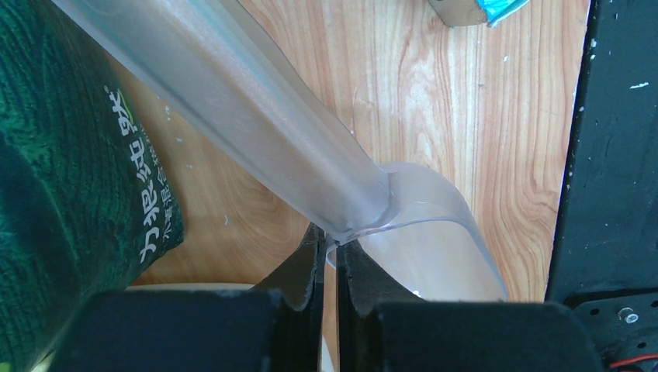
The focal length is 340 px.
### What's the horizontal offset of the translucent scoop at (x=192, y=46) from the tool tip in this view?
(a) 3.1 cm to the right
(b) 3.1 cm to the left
(b) 3.1 cm to the left

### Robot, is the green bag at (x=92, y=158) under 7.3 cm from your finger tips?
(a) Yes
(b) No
(b) No

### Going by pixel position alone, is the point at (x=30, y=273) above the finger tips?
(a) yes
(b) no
(b) no

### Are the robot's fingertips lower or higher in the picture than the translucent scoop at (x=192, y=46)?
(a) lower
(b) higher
(a) lower

